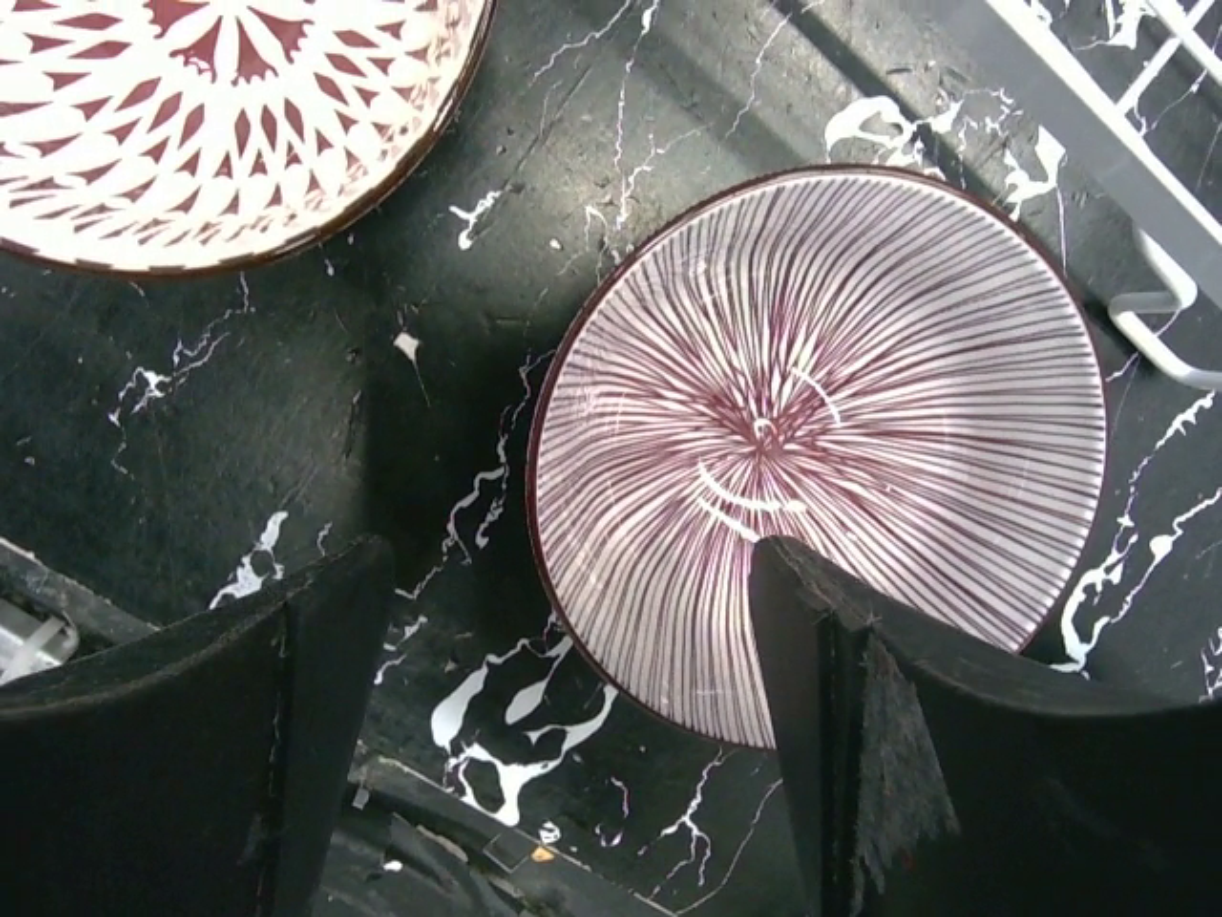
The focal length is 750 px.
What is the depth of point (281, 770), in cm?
9.6
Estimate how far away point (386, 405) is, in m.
0.18
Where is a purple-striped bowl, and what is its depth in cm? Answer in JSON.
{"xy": [842, 362], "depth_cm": 17.6}
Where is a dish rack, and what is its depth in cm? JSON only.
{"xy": [1007, 37], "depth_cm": 12.9}
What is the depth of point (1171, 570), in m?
0.22
